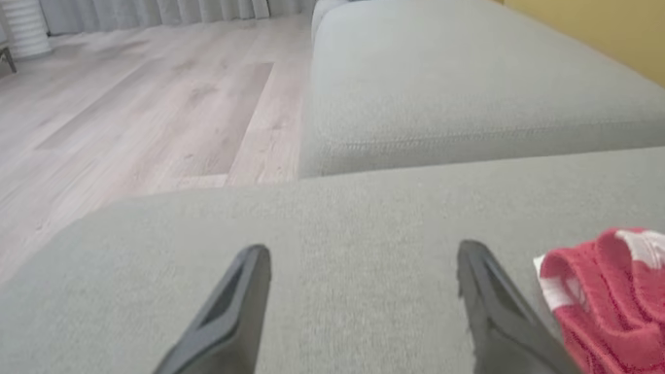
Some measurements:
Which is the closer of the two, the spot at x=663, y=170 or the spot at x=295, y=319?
Checking the spot at x=663, y=170 against the spot at x=295, y=319, the one with less depth is the spot at x=295, y=319.
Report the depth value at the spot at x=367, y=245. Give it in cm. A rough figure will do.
Relative to the camera, the spot at x=367, y=245 sits at a depth of 35 cm.
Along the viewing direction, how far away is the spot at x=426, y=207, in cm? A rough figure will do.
The range from the camera to the spot at x=426, y=207 is 39 cm.
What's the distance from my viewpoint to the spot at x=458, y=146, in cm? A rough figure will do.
The image puts the spot at x=458, y=146 at a depth of 62 cm.
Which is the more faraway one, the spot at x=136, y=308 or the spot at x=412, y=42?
Comparing the spot at x=412, y=42 and the spot at x=136, y=308, the more distant object is the spot at x=412, y=42.
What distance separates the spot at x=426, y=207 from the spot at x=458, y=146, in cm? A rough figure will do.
The actual distance between the spot at x=426, y=207 and the spot at x=458, y=146 is close to 26 cm.
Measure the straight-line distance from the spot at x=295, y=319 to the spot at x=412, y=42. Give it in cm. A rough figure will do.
In the real scene, the spot at x=295, y=319 and the spot at x=412, y=42 are separated by 77 cm, point to point.
